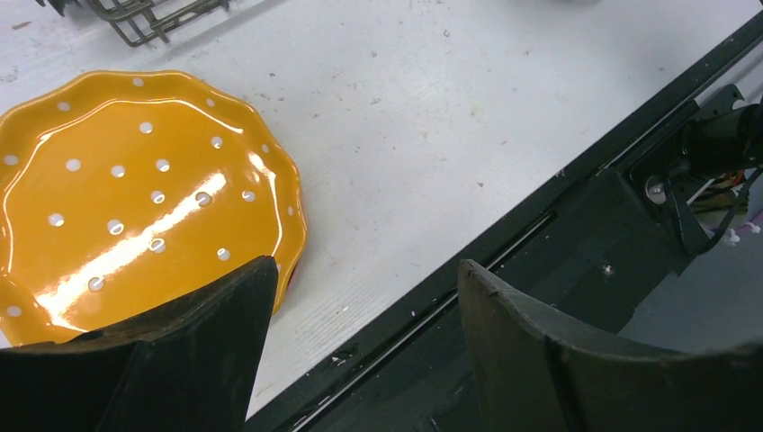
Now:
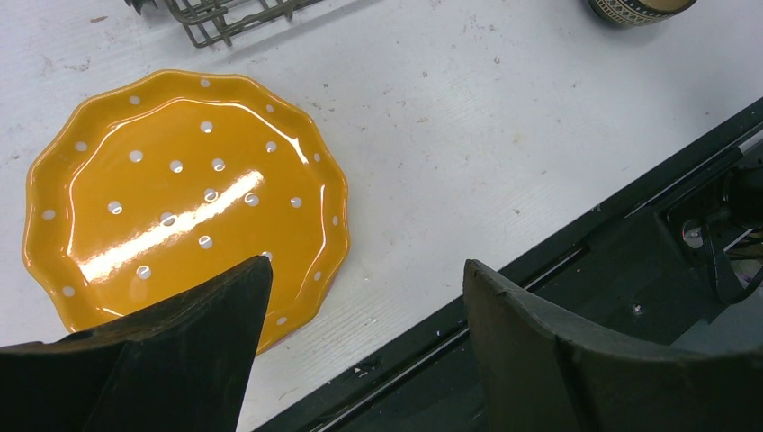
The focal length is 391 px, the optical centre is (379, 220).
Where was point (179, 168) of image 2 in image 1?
[121, 173]
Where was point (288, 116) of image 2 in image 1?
[230, 109]
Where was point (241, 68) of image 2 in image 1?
[181, 65]
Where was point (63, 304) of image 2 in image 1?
[9, 325]
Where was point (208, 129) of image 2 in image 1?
[148, 129]
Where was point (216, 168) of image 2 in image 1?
[161, 169]
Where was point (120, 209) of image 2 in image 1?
[62, 221]
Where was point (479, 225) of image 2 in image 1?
[443, 202]
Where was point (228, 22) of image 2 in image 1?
[158, 16]
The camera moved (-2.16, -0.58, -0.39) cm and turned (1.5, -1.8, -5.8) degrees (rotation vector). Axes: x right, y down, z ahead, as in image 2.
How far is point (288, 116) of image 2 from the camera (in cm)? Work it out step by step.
Same point in image 1: (230, 109)
Lens distortion: small
With the camera's turn undone = (230, 109) rotated by (-1.5, 1.8, 5.8) degrees = (256, 108)
Shift in x = 256 − 288 = -32 px
Pixels from centre = 256 − 379 = -123 px
Depth = (focal length × move right − pixels from centre × move ahead) ÷ shift = (391 × (-2.16) − (-123) × (-0.39)) ÷ (-32) = (-844.56 − 47.97) ÷ (-32) = -892.53 ÷ (-32) = 27.9 cm
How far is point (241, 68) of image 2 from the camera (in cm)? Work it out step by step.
Same point in image 1: (181, 65)
Lens distortion: small
With the camera's turn undone = (181, 65) rotated by (-1.5, 1.8, 5.8) degrees = (214, 61)
Shift in x = 214 − 241 = -27 px
Pixels from centre = 214 − 379 = -165 px
Depth = (focal length × move right − pixels from centre × move ahead) ÷ shift = (391 × (-2.16) − (-165) × (-0.39)) ÷ (-27) = (-844.56 − 64.35) ÷ (-27) = -908.91 ÷ (-27) = 33.7 cm
